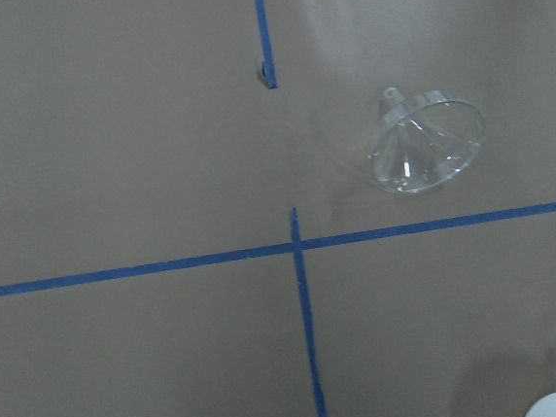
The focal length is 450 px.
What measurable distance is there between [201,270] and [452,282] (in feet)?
0.833

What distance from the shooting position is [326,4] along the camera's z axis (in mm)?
512

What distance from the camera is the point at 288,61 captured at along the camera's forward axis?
49.6cm

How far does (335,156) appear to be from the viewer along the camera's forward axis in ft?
1.572

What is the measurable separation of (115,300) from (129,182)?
0.120 meters

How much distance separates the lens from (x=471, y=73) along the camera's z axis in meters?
0.506

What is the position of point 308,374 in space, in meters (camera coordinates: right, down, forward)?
(0.030, 0.161, 0.437)

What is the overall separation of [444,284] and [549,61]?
0.284m

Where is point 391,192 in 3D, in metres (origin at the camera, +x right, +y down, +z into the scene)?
(0.119, -0.016, 0.475)

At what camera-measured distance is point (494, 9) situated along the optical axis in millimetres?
522

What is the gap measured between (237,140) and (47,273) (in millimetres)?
233

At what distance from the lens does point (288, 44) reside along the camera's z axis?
50.0 cm

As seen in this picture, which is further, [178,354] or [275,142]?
[275,142]

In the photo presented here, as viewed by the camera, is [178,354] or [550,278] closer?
[178,354]

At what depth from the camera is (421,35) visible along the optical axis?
0.511 m

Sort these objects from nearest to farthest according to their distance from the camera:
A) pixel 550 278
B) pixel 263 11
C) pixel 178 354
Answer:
1. pixel 178 354
2. pixel 550 278
3. pixel 263 11

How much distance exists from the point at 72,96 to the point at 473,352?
488 millimetres

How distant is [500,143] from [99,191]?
0.427m

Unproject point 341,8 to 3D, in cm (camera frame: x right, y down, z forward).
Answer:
(7.2, -22.7, 51.2)

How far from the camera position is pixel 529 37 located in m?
0.518

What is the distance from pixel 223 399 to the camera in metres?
0.428

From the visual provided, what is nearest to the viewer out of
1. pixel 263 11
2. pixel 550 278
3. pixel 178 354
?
pixel 178 354
